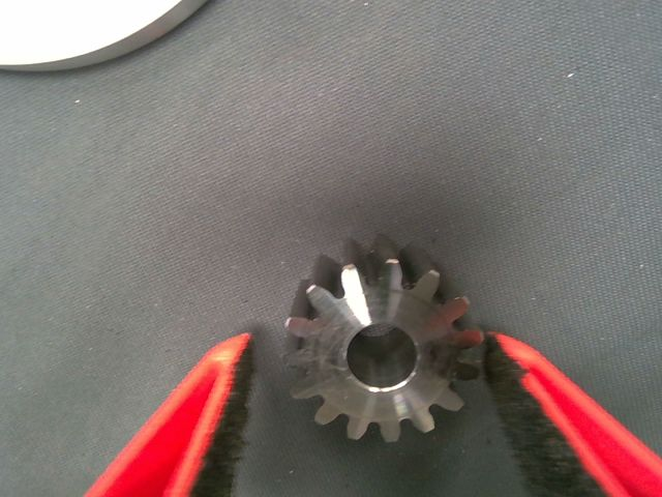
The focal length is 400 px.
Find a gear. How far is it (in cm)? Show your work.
Pixel: (378, 351)
Opposite edges: (318, 284), (432, 404)
Size in the image = √((432 - 318)² + (404 - 284)²) = 166 px
Real size ≈ 3.5 cm
Depth = focal length · real size / size in the image = 400 · 3.5 / 166 = 8.4 cm
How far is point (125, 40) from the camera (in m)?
0.086
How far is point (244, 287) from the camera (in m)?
0.103
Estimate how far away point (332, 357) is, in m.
0.082
